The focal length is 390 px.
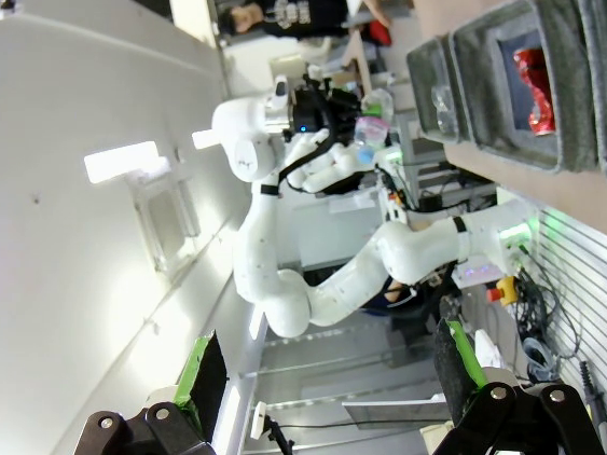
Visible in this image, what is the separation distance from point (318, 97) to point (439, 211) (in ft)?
6.70

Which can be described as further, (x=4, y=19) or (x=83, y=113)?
(x=83, y=113)

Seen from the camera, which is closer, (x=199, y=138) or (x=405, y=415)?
(x=405, y=415)

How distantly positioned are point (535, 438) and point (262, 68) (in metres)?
6.18

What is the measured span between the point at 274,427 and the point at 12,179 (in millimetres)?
1875

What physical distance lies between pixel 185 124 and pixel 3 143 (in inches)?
113.59

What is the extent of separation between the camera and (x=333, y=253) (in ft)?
19.28

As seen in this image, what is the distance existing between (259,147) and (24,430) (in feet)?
5.34

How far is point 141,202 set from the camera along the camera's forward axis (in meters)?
3.05

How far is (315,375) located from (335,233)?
224.6 cm

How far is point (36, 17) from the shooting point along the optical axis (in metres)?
1.94

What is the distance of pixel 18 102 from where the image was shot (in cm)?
176.7

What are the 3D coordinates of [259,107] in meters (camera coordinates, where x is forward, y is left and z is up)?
(0.781, 0.091, 0.246)

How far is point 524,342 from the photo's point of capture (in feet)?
3.00

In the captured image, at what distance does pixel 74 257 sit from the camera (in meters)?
2.07

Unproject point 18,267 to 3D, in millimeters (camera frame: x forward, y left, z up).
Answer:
(1584, 1407, -193)

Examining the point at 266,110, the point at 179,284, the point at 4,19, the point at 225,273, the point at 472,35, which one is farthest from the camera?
the point at 225,273

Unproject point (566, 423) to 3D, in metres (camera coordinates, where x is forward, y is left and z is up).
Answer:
(0.077, -0.068, -0.051)

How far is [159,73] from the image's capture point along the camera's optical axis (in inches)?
154.49

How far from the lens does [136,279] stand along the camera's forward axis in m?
2.67

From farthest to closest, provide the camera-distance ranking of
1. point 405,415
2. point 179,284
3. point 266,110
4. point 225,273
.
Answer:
point 225,273 > point 179,284 > point 405,415 > point 266,110

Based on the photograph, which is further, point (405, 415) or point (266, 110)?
point (405, 415)

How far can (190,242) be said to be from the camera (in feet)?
12.85
